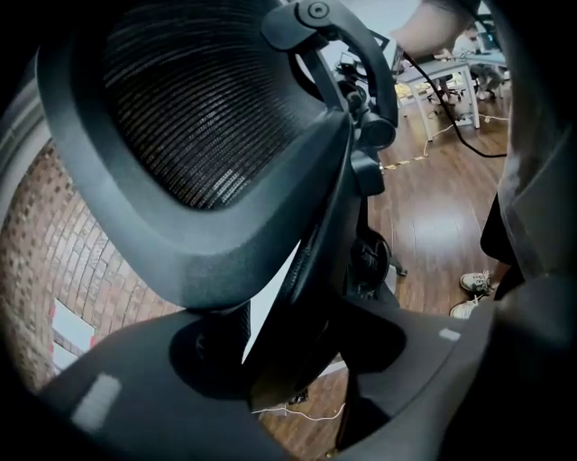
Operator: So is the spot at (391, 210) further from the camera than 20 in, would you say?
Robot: Yes.
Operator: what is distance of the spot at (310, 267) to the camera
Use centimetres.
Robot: The spot at (310, 267) sits about 8.5 cm away.
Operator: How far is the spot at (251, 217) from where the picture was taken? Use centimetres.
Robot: The camera is 7.3 cm from the spot at (251, 217).
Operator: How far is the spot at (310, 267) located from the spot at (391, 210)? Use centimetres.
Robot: Just about 132.7 cm.
